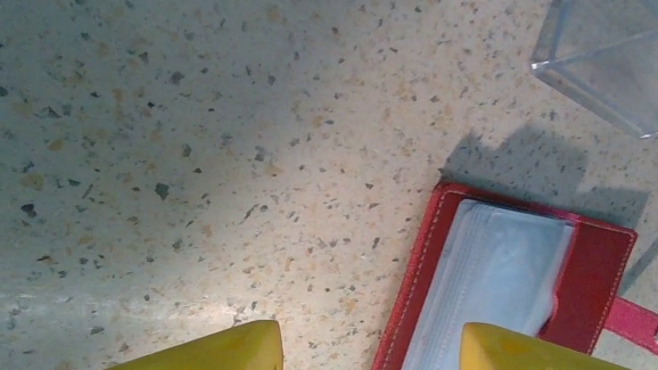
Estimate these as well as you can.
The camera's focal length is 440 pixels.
fingertip-to-red folding card holder at <587, 307> lateral offset - Right: 12.0 cm
the red folding card holder at <587, 307> approach depth from the fingertips - 11.9 cm
